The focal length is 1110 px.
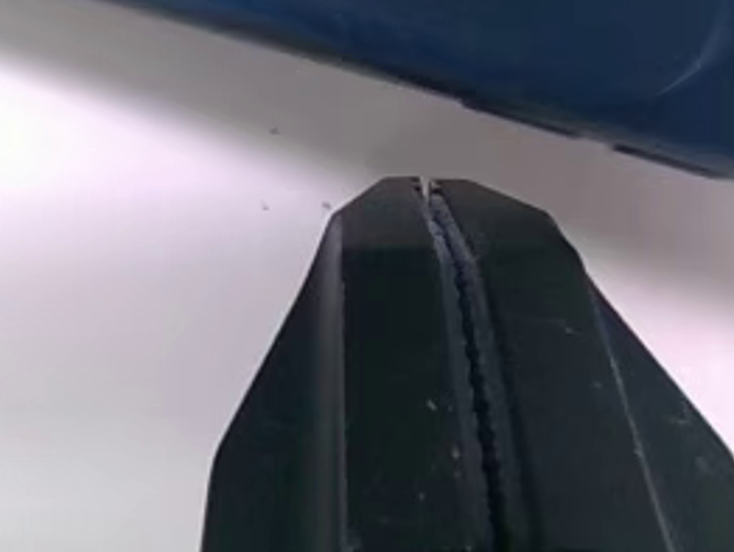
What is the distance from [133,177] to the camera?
0.106 meters

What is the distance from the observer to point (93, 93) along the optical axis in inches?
4.20

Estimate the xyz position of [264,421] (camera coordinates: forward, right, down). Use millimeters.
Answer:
(68, -6, 9)

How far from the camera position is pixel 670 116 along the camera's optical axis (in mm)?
90

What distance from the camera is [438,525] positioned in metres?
0.060

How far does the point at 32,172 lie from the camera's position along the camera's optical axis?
0.106 meters

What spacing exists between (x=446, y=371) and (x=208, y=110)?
0.161 feet

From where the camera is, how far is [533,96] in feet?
0.296

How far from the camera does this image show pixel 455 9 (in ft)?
0.290

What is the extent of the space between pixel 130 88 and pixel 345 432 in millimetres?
56

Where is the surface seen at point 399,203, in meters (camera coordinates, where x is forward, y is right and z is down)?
(0.083, 0.002, -0.006)

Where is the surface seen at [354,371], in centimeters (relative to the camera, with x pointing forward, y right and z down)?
(6.6, -0.1, 0.5)

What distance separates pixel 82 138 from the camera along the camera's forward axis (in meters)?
0.106

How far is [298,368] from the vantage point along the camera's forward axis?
0.070 m
